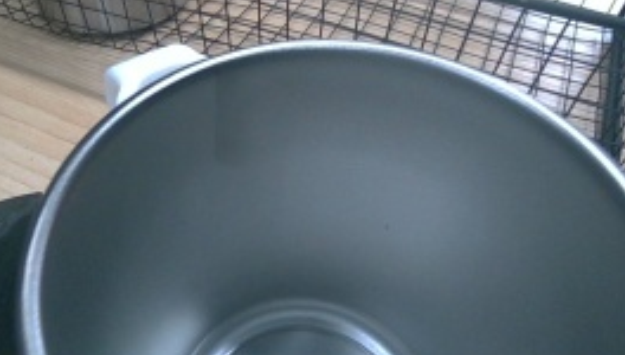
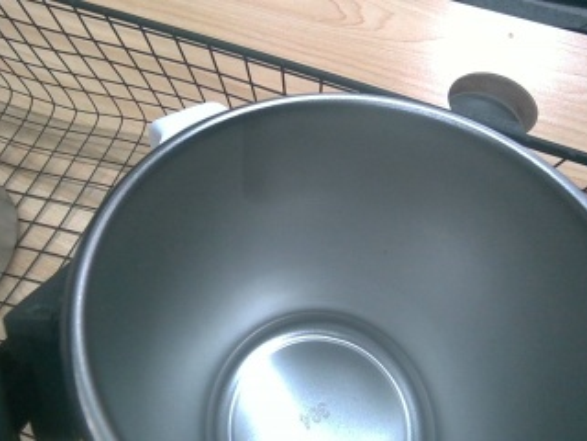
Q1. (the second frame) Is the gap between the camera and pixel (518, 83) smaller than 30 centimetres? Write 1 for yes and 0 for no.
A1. 1

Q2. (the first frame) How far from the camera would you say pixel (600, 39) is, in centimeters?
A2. 28.5

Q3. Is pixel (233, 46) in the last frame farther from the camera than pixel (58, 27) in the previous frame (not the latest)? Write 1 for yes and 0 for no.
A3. 0

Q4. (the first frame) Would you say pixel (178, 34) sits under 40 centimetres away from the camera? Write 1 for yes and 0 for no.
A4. 1

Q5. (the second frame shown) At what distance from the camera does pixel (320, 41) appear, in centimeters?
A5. 24.7

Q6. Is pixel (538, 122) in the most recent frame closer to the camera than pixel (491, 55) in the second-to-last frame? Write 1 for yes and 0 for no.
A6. 1

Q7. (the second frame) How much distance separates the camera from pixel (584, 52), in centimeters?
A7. 24.3

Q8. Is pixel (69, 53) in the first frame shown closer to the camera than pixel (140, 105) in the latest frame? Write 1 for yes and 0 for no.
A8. 0

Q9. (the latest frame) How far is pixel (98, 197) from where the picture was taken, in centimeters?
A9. 19.1

